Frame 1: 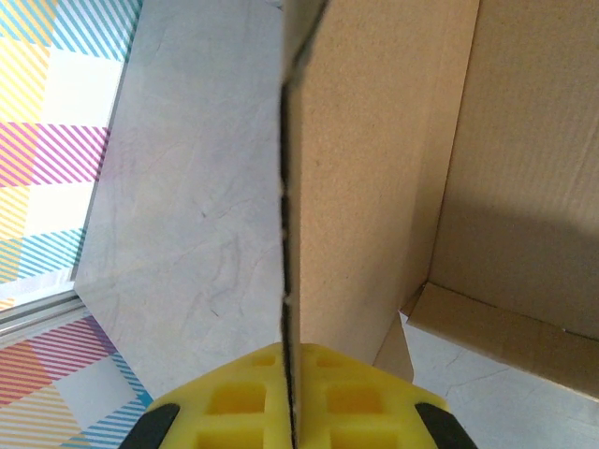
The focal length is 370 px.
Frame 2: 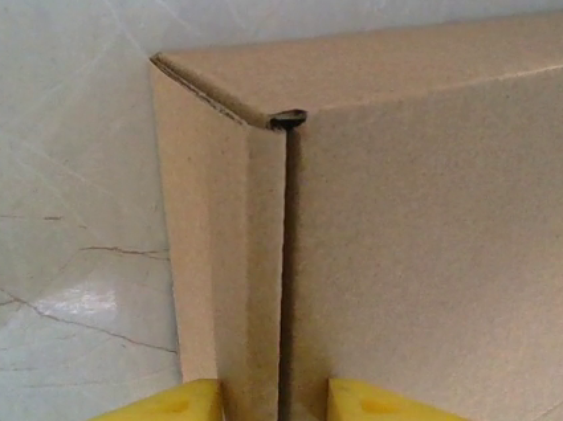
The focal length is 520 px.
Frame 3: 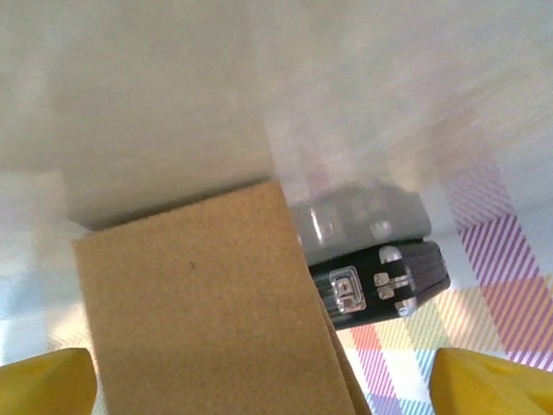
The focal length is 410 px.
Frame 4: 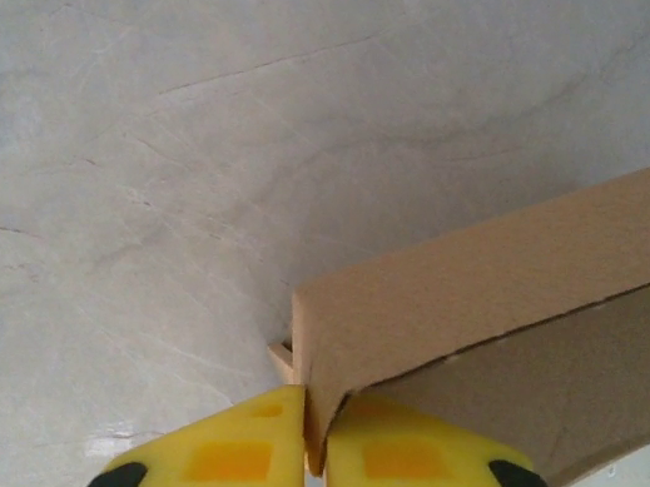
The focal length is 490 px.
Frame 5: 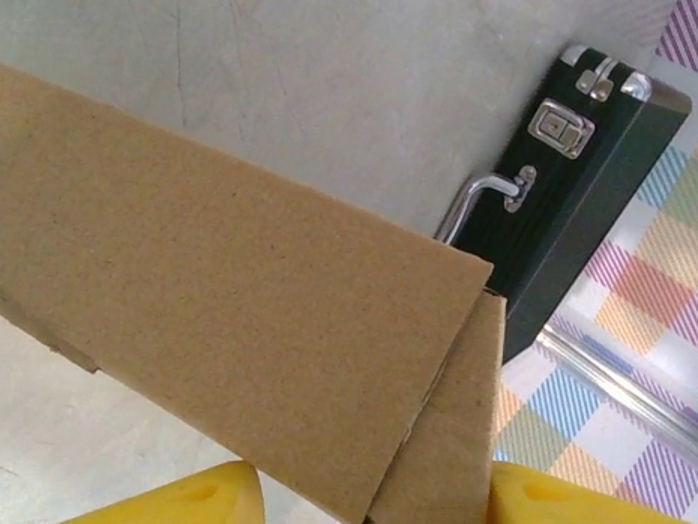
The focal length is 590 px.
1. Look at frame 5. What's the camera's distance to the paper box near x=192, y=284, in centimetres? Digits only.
9.7
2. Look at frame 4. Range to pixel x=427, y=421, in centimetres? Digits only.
7.6
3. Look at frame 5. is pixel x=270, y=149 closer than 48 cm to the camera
yes
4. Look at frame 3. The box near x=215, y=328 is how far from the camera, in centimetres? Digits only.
7.3
